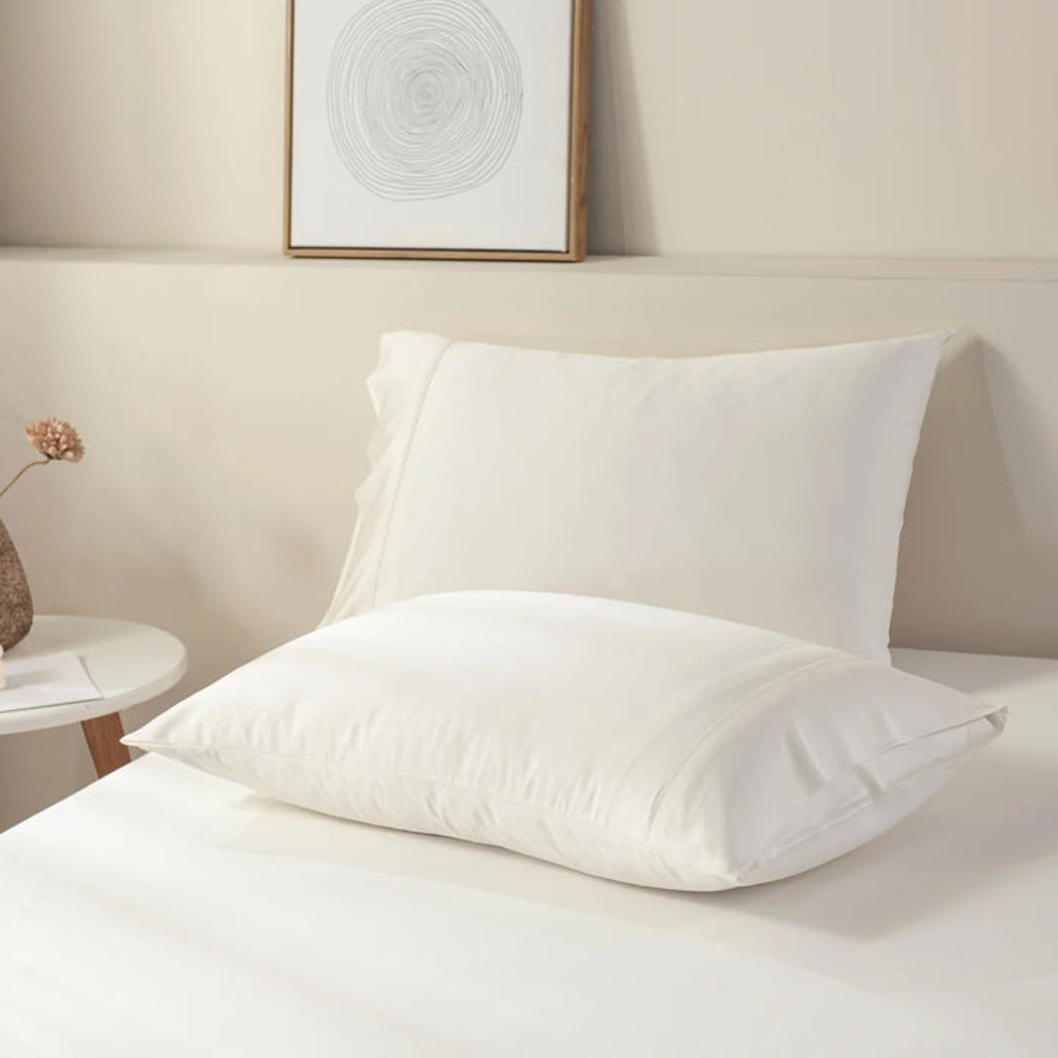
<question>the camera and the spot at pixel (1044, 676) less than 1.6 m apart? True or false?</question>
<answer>false</answer>
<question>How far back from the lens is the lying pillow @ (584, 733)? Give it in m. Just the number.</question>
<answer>1.85</answer>
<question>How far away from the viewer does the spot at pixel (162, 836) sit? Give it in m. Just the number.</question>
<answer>1.93</answer>
